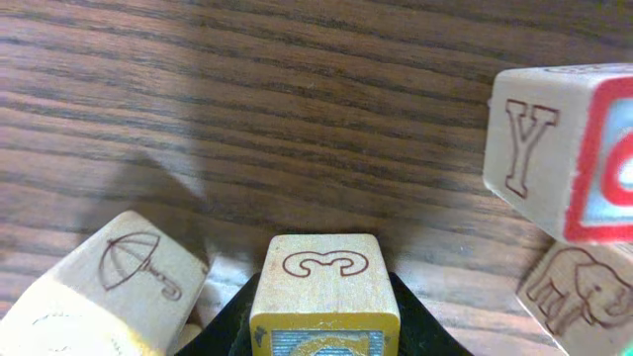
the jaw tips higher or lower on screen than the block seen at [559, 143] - Lower.
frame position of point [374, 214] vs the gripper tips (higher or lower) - Higher.
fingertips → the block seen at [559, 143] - 7 cm.
